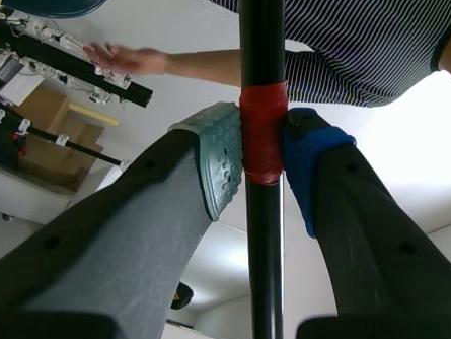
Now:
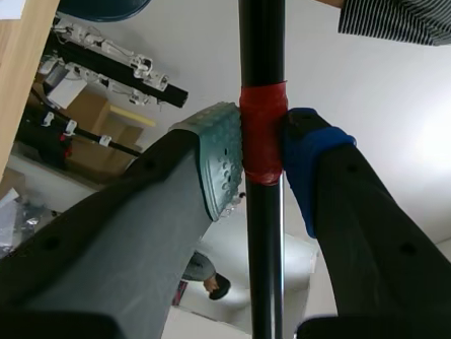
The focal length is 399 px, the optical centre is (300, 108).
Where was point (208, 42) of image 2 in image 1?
[174, 39]
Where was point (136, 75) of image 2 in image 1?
[97, 72]
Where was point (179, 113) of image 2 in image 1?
[143, 112]
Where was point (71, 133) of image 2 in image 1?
[24, 132]
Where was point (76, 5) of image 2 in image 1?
[27, 1]
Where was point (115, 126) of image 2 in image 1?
[74, 125]
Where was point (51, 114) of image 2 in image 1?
[2, 111]
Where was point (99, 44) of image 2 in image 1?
[57, 38]
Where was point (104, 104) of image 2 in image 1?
[63, 101]
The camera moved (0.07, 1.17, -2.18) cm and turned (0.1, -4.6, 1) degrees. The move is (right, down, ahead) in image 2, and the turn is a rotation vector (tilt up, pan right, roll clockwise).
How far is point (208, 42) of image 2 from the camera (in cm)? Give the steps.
Match in image 1: (174, 39)
Lens distortion: small
Without the rotation = (174, 39) rotated by (-0.1, 4.6, -1) degrees = (207, 43)
Disparity in x = 207 − 208 = -1 px, too small to triangulate
Estimated depth ≈ 180.6 cm
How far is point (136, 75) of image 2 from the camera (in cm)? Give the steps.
Match in image 1: (97, 72)
Lens distortion: small
Without the rotation = (97, 72) rotated by (-0.1, 4.6, -1) degrees = (135, 77)
Disparity in y = 77 − 75 = 2 px, too small to triangulate
Estimated depth ≈ 174.6 cm
